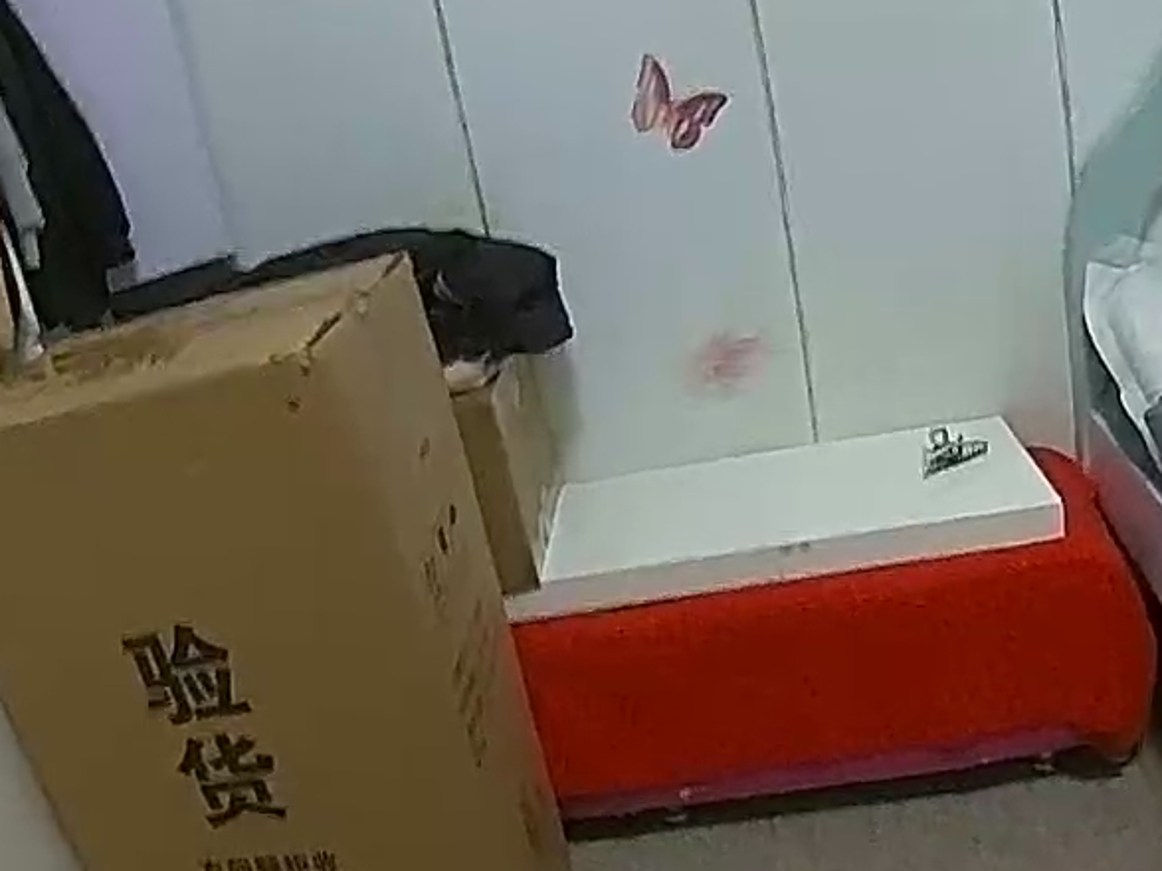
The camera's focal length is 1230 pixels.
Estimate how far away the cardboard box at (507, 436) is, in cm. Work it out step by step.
True size ≈ 24.8 cm
Opposite edges: (489, 364), (539, 566)
Apparent size = √((539 - 489)² + (566 - 364)²) = 208 px
Depth = focal length × true size / apparent size = 1230 × 24.8 / 208 = 146.7 cm
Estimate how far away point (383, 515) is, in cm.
100.3
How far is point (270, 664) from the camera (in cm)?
107.4
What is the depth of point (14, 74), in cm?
128.7
